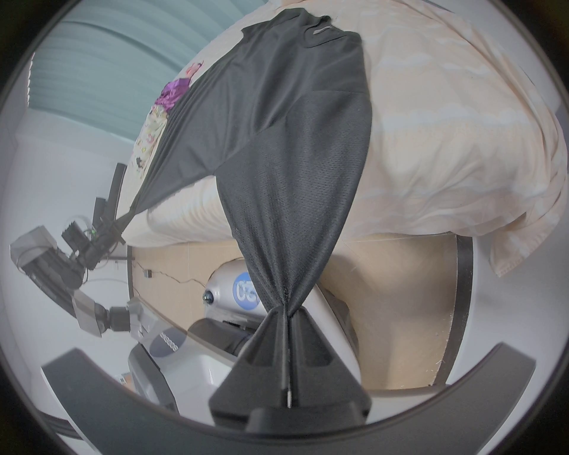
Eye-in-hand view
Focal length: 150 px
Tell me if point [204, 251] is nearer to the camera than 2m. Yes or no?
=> Yes
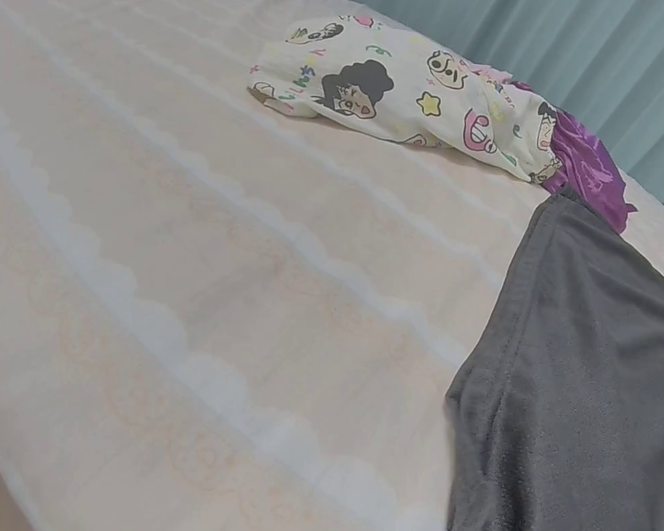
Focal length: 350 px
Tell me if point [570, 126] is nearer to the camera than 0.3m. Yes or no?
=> No
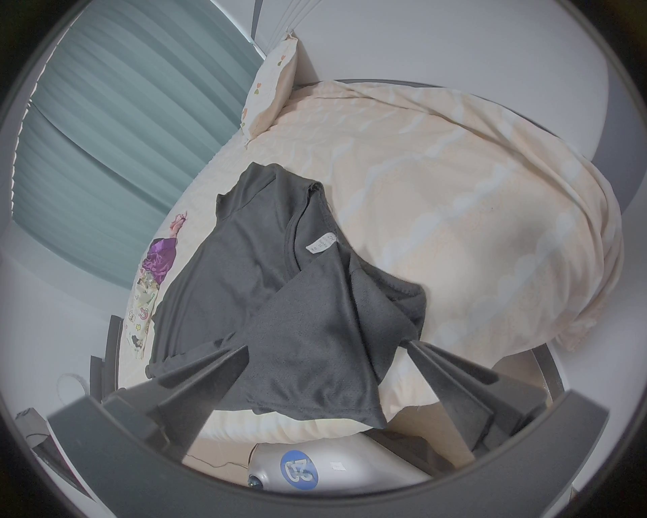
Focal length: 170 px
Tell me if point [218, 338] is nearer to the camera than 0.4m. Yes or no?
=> Yes
